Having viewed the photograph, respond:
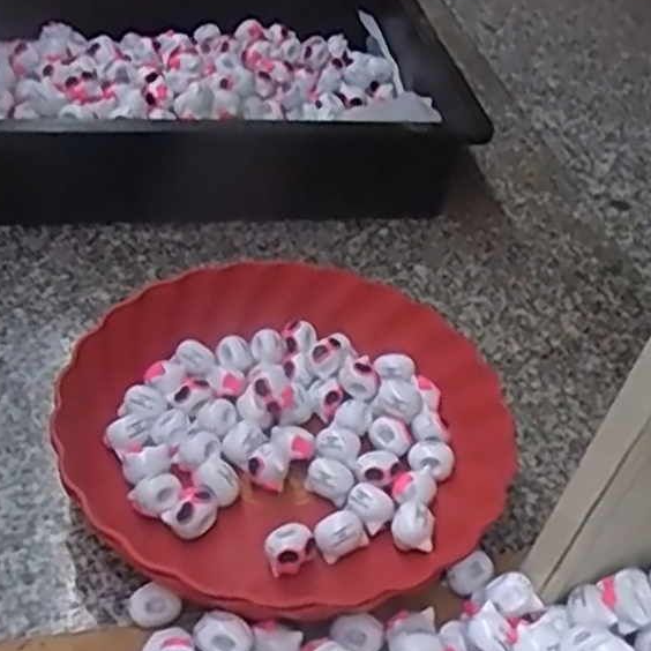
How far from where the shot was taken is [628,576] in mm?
389

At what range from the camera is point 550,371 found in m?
0.586

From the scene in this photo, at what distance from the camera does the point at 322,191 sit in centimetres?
64.7

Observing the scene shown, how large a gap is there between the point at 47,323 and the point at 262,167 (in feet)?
0.616

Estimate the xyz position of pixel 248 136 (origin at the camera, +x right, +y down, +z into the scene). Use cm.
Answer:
(-5.4, -13.1, 59.7)

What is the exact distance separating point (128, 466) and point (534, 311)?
0.322m

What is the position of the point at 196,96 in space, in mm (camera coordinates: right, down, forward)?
(-93, -166, 619)

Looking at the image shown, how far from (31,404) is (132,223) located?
181 mm

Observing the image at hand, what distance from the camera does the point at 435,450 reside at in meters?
0.489

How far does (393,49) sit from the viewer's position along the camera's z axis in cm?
77.9

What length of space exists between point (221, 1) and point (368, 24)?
0.139 m

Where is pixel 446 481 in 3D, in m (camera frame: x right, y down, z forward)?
(0.068, 0.088, 0.485)

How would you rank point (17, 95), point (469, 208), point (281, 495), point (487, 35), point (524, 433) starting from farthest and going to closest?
point (487, 35) → point (469, 208) → point (17, 95) → point (524, 433) → point (281, 495)

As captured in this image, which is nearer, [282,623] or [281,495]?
[282,623]

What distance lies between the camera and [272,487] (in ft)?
1.530

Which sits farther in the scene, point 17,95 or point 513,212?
point 513,212

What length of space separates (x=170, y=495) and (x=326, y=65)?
1.467 ft

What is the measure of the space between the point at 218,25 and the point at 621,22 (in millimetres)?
494

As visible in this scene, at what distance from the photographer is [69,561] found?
43.6 cm

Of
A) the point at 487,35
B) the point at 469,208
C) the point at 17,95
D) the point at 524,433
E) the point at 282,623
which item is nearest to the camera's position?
the point at 282,623

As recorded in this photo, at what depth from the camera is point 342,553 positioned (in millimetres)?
439

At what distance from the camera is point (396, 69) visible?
2.521 ft

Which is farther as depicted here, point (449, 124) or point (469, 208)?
point (469, 208)
